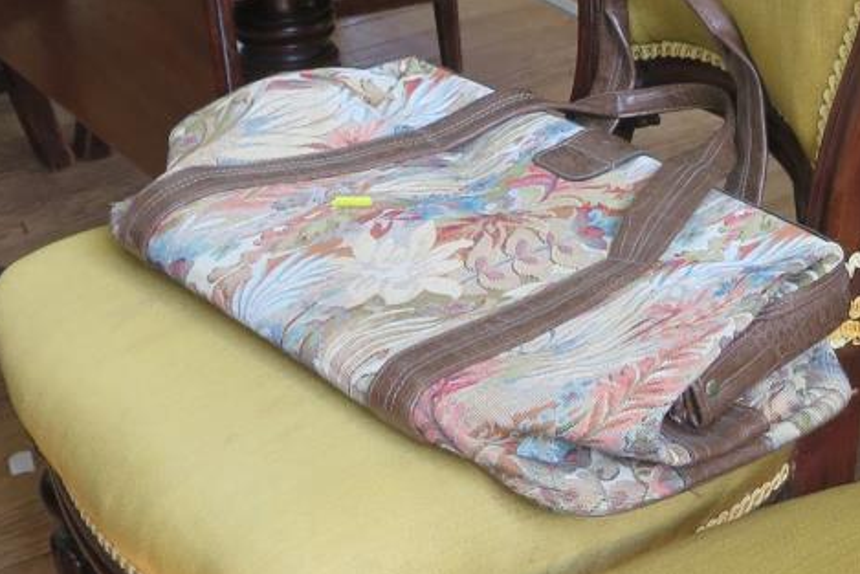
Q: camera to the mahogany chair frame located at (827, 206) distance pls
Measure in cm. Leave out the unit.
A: 180.2
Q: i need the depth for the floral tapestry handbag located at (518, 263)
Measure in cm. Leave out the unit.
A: 170.0
